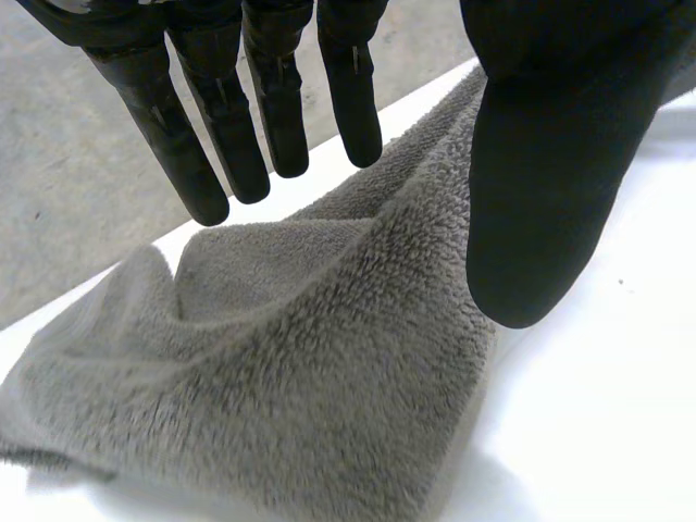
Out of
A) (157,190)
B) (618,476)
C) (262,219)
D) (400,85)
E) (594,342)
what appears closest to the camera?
(618,476)

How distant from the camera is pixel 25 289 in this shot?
0.532 metres

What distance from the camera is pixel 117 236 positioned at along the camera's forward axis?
0.579 metres

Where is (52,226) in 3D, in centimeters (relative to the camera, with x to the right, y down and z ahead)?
(-37.4, -4.8, 53.4)

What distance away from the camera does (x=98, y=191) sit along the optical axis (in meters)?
0.555

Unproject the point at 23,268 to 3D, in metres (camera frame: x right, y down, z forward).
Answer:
(-0.405, 0.004, 0.526)

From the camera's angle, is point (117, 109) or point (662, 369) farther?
point (117, 109)

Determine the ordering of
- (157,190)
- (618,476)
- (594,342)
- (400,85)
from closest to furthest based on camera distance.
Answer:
(618,476) < (594,342) < (157,190) < (400,85)

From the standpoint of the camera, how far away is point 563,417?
0.641 feet

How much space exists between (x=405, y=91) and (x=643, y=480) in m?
0.760

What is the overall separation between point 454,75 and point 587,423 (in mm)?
767

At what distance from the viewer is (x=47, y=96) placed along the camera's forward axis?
0.505 metres

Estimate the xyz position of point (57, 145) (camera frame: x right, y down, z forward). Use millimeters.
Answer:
(-359, -147, 520)

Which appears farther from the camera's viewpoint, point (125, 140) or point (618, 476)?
point (125, 140)

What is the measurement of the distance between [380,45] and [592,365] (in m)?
0.704

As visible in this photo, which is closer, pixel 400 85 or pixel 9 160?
pixel 9 160

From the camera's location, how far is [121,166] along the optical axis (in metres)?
0.565

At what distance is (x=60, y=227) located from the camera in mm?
540

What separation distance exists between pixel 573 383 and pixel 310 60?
2.102 feet

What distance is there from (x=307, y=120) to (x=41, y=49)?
0.358 m

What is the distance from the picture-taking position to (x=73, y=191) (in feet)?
1.770

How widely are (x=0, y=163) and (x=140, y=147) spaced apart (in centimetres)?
15.4

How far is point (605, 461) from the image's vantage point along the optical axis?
0.177m
